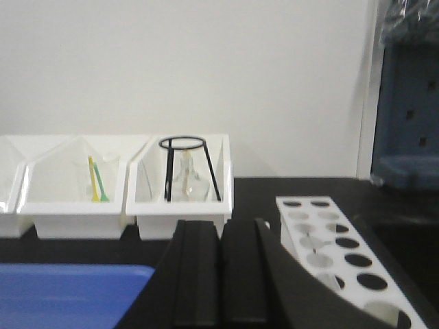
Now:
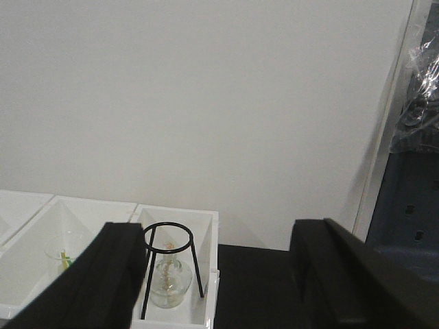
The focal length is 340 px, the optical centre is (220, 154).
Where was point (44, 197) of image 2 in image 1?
[67, 137]
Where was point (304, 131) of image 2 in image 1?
[301, 51]
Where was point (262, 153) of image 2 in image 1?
[263, 78]
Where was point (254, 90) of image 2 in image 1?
[249, 16]
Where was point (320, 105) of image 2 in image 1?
[312, 24]
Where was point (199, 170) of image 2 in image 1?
[207, 102]
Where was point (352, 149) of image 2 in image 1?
[347, 64]
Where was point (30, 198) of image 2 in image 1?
[54, 139]
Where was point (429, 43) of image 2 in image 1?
out of view
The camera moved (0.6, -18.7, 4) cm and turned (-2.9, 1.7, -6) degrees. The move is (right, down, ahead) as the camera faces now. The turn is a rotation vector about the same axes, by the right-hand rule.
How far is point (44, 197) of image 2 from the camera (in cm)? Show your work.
In image 1: (67, 137)
Lens distortion: small
Corrected for the turn = (67, 137) rotated by (2.9, -1.7, 6) degrees = (57, 103)
Shift in y = 103 − 197 = -94 px
Pixels from centre = 103 − 154 = -51 px
Depth = (focal length × move down − pixels from centre × move ahead) / shift = (340 × (-18.7) − (-51) × 4) / (-94) = (-6358 − (-204)) / (-94) = -6154 / (-94) = 65.5 cm
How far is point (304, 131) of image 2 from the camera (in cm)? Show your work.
In image 1: (301, 51)
Lens distortion: small
Corrected for the turn = (301, 51) rotated by (2.9, -1.7, 6) degrees = (303, 41)
Shift in y = 41 − 131 = -90 px
Pixels from centre = 41 − 154 = -113 px
Depth = (focal length × move down − pixels from centre × move ahead) / shift = (340 × (-18.7) − (-113) × 4) / (-90) = (-6358 − (-452)) / (-90) = -5906 / (-90) = 65.6 cm
